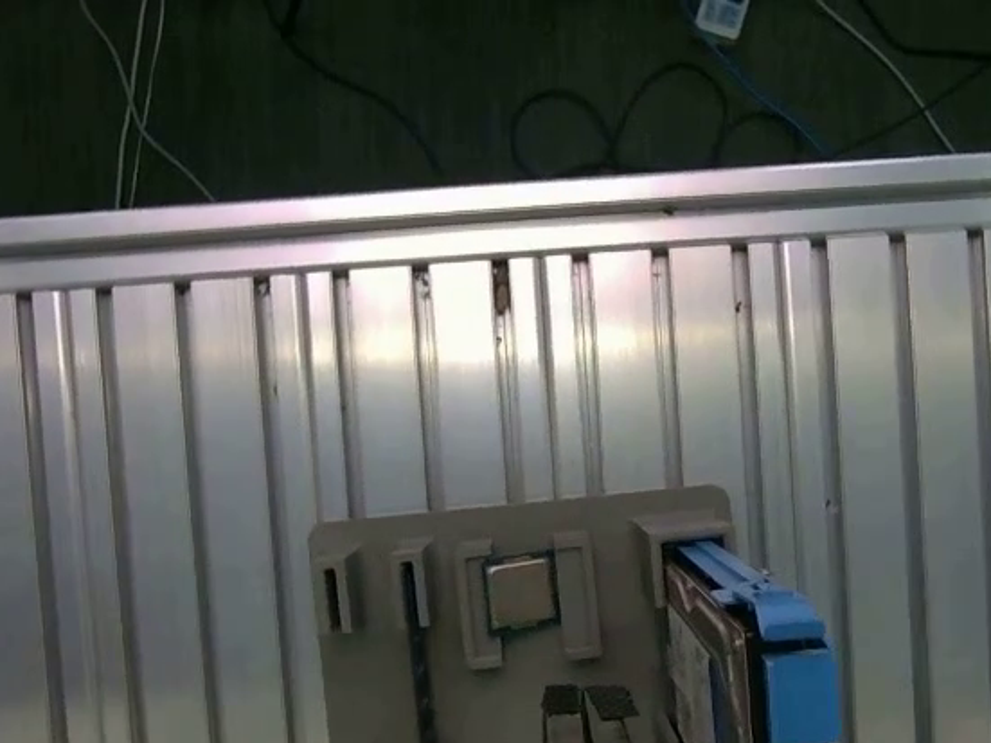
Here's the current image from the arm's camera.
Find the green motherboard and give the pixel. Not in the image.
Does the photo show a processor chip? Yes.
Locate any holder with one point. <380, 677>
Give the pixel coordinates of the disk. <705, 670>
